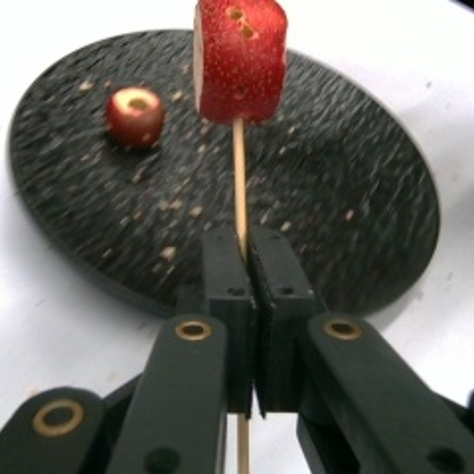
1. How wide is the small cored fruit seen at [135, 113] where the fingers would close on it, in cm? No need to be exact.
3 cm
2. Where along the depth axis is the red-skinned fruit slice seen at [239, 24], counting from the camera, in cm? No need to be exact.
8 cm
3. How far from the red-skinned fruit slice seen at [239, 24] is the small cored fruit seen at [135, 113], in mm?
131 mm
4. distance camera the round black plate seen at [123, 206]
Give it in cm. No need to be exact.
19 cm
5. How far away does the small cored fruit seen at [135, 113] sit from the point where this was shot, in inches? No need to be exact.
8 in
